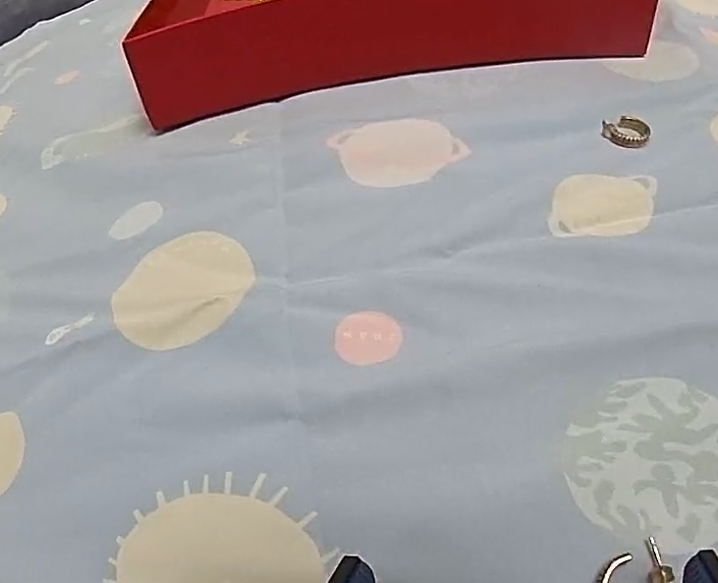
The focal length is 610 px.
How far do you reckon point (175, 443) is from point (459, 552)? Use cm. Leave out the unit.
8.4
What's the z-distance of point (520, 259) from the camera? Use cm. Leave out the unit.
18.1
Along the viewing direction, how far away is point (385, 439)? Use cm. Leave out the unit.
15.0
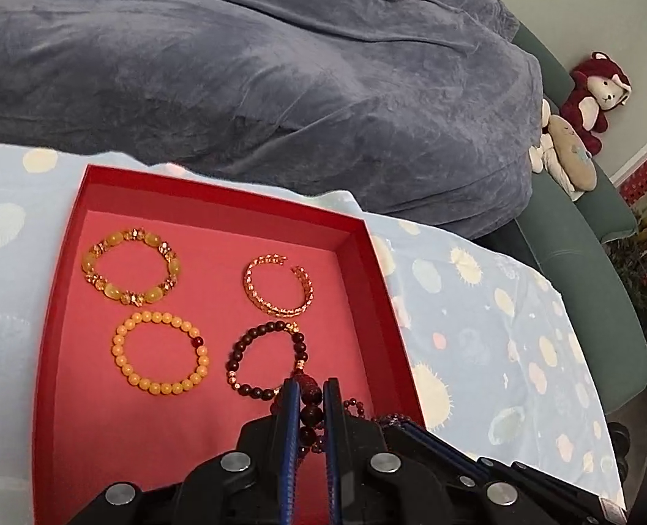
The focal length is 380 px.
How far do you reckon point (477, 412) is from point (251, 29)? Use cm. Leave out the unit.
85.7
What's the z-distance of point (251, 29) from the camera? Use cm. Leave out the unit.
73.7
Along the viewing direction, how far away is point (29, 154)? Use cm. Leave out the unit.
25.1
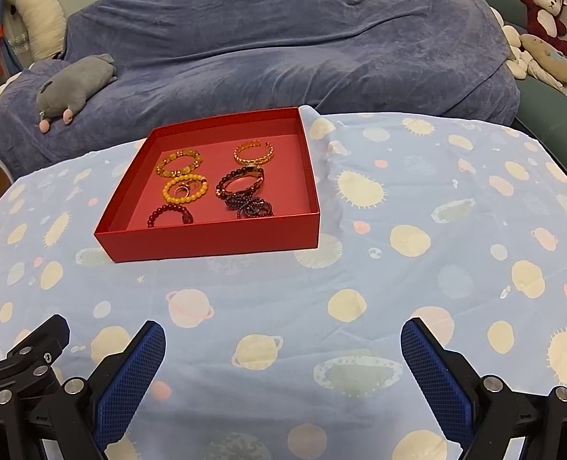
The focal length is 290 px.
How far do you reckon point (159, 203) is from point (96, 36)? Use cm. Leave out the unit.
144.7
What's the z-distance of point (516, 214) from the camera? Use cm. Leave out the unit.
30.7
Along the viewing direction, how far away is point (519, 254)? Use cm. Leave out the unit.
26.5
